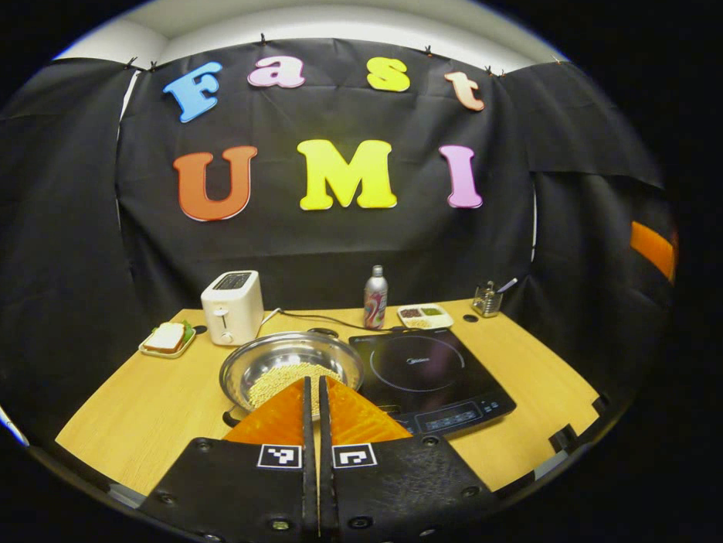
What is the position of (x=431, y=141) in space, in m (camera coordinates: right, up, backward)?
(0.301, 0.576, -0.832)

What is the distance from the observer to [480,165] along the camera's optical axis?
85.4cm

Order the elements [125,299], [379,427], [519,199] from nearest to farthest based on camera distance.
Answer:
[379,427], [125,299], [519,199]

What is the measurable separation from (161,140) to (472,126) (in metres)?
1.250

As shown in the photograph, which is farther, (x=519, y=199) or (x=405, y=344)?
(x=519, y=199)

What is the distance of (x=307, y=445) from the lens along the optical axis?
70 millimetres

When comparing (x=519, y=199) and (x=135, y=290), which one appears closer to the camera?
(x=135, y=290)

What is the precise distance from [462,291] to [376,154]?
0.693 metres

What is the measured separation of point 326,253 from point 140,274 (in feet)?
2.375

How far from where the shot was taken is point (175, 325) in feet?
1.677

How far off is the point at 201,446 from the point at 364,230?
86.0 cm

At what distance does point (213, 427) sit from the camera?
28.0 cm

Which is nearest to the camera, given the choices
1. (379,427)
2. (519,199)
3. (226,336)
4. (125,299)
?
(379,427)

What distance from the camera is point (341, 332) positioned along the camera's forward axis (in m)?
0.637

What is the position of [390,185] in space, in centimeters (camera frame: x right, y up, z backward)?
(11.7, 36.1, -86.7)

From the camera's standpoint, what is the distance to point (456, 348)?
1.594 feet

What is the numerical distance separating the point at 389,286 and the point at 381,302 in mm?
305

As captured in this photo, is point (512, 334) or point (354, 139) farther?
point (354, 139)

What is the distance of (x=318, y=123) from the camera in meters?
0.740

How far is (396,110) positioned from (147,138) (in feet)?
3.269

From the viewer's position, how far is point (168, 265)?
2.277ft

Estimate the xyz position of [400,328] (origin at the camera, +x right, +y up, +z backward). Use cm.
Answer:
(10.6, -16.7, -62.8)

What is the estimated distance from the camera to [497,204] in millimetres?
885
